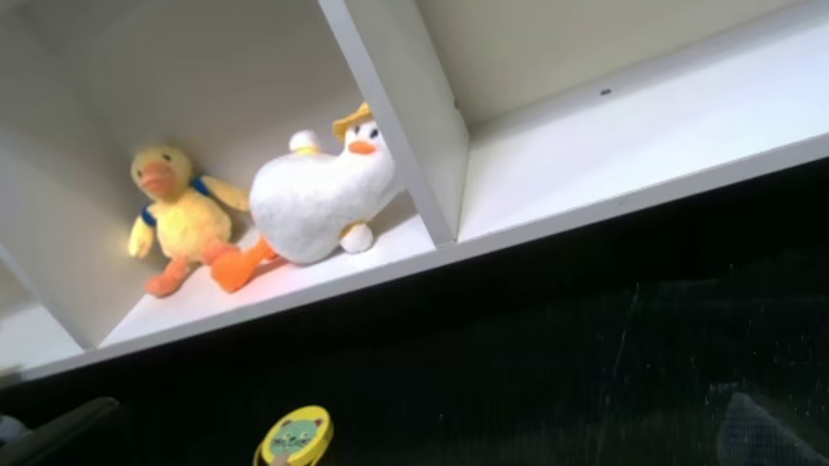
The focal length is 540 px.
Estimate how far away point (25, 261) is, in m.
0.402
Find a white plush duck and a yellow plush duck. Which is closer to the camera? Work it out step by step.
White plush duck: at (318, 194), depth ≈ 34.1 cm
Yellow plush duck: at (181, 217), depth ≈ 45.6 cm
Comparison: 34.1 < 45.6
Answer: white plush duck
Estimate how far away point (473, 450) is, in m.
0.296
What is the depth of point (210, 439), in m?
0.414
